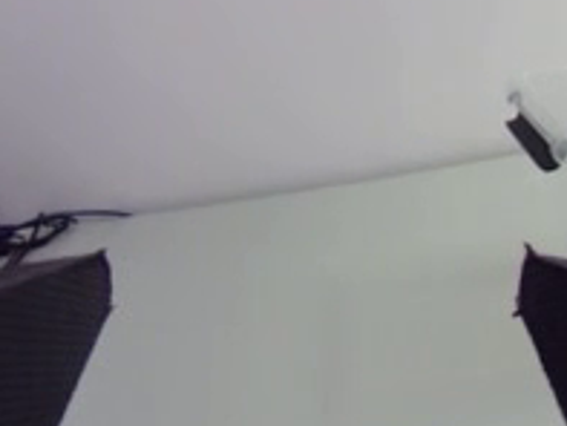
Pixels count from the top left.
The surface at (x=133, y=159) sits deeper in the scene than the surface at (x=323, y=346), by 31.5cm.
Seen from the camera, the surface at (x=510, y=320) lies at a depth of 48.8cm.
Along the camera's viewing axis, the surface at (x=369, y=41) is 74.9cm out.
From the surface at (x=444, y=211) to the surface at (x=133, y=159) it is 39.9cm.
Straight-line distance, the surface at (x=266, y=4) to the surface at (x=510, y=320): 46.0cm.
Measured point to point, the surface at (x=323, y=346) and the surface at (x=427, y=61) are 39.8cm apart.
